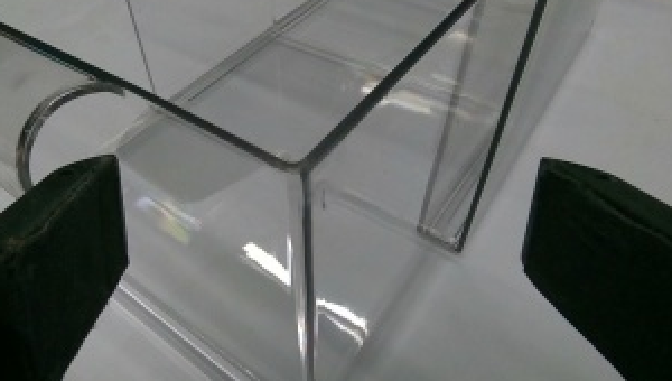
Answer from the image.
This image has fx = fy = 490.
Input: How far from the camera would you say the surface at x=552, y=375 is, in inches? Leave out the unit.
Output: 6.0
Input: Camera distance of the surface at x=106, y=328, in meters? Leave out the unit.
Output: 0.155
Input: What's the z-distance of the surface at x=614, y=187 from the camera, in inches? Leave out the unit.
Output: 3.3
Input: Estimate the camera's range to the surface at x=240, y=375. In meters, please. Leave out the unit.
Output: 0.147
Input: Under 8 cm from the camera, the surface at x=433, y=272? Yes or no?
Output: no
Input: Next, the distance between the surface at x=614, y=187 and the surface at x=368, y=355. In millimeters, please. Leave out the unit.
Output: 93
